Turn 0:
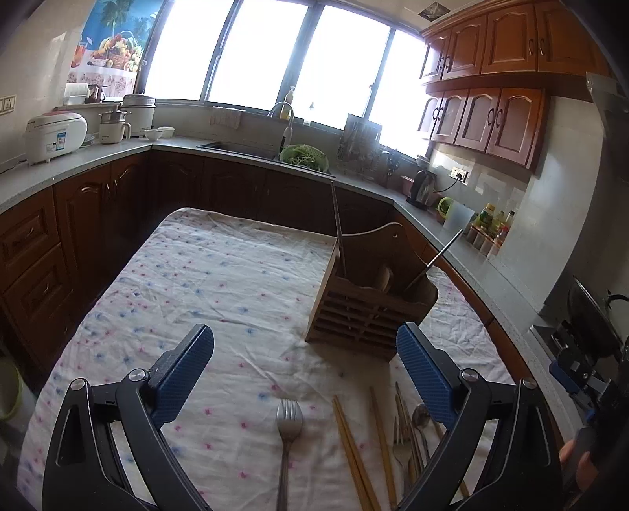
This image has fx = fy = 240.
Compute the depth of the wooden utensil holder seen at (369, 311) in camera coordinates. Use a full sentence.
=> By my estimate, the wooden utensil holder seen at (369, 311) is 297 mm from the camera.
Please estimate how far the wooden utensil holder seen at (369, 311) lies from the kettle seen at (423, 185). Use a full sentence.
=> The distance of the wooden utensil holder seen at (369, 311) from the kettle seen at (423, 185) is about 1287 mm.
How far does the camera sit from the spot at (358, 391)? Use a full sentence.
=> The image puts the spot at (358, 391) at a depth of 276 mm.
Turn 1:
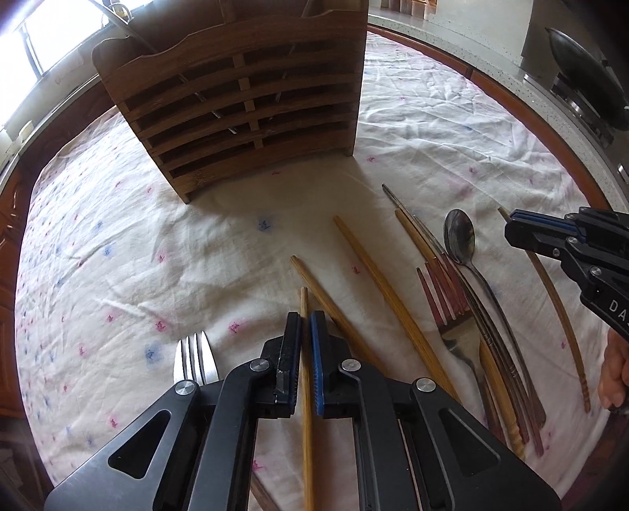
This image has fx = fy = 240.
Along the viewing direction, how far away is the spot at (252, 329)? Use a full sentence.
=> The camera is separated from the spot at (252, 329) by 126 mm.
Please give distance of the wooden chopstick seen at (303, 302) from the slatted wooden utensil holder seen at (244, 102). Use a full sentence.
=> The slatted wooden utensil holder seen at (244, 102) lies at a distance from the wooden chopstick seen at (303, 302) of about 119 mm.
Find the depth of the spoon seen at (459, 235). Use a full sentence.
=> The spoon seen at (459, 235) lies at roughly 128 mm from the camera.
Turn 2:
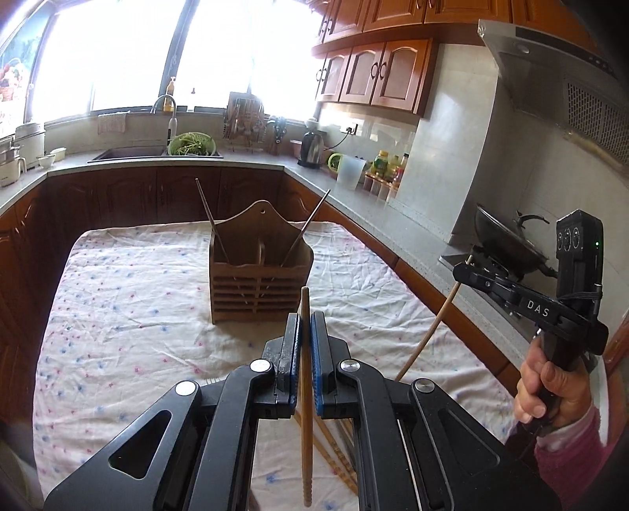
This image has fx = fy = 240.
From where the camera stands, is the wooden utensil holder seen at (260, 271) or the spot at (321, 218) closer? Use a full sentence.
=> Out of the wooden utensil holder seen at (260, 271) and the spot at (321, 218), closest to the camera is the wooden utensil holder seen at (260, 271).
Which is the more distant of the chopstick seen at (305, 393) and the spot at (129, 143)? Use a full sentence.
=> In this photo, of the chopstick seen at (305, 393) and the spot at (129, 143), the more distant one is the spot at (129, 143).
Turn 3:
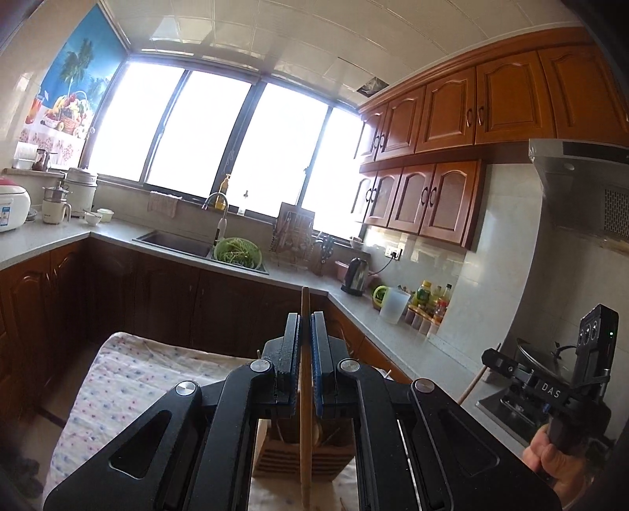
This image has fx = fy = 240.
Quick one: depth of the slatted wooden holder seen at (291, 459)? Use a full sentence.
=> The distance from the camera to the slatted wooden holder seen at (291, 459) is 256 mm.
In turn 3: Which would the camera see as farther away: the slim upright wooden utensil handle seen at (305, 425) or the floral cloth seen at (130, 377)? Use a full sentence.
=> Ranking the slim upright wooden utensil handle seen at (305, 425) and the floral cloth seen at (130, 377) by depth, the farther comes out as the floral cloth.
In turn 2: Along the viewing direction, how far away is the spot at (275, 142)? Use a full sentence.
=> The range from the camera to the spot at (275, 142) is 1590 mm.
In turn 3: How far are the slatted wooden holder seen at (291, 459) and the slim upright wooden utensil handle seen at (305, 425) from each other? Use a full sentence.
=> In the real scene, the slatted wooden holder seen at (291, 459) and the slim upright wooden utensil handle seen at (305, 425) are separated by 253 mm, point to point.
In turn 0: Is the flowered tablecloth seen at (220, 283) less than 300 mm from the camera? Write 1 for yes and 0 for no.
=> 0
